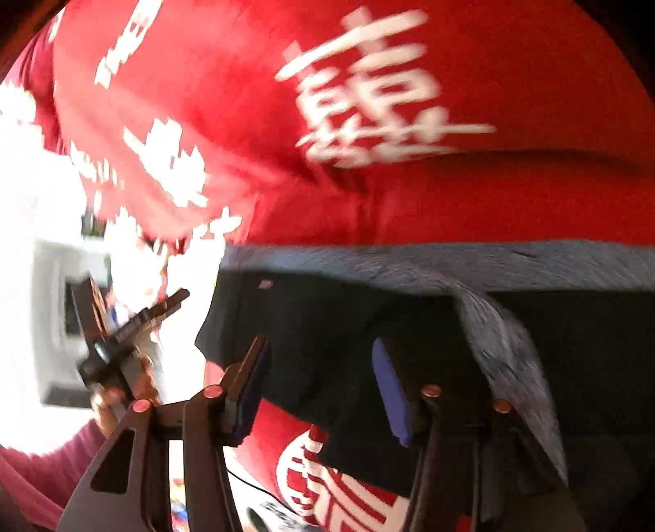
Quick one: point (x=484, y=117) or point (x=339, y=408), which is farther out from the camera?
point (x=339, y=408)
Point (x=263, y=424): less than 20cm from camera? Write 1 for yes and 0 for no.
0
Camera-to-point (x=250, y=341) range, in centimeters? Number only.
28.6
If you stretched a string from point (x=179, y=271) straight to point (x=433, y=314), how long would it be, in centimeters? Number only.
68.2
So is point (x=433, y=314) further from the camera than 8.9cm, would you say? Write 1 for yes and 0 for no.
1
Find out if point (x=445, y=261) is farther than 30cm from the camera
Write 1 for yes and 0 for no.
0
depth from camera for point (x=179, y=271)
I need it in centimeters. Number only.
63.6
